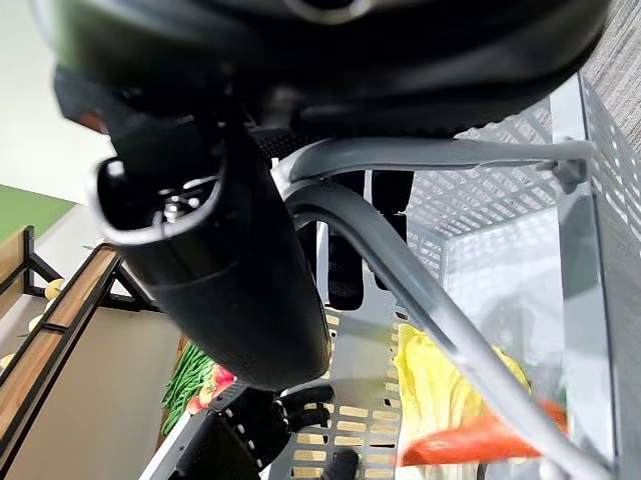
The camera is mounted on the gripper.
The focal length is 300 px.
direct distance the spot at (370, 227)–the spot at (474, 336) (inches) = 1.8
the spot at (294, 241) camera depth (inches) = 2.7
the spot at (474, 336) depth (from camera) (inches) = 3.5
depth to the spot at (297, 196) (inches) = 3.3
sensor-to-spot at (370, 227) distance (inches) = 3.3
